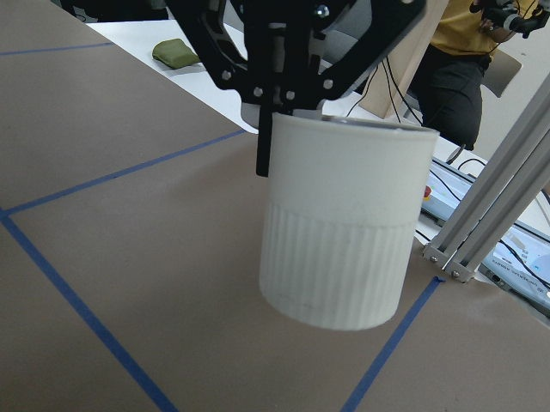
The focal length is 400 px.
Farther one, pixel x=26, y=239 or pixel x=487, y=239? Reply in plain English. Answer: It would be pixel x=487, y=239.
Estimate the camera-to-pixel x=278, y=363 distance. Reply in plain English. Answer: Close to 379 mm.
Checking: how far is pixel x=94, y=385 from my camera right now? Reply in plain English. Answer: That's 324 mm.
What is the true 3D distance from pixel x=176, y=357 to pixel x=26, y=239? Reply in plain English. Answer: I get 211 mm.
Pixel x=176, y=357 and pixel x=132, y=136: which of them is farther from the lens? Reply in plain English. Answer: My answer is pixel x=132, y=136.
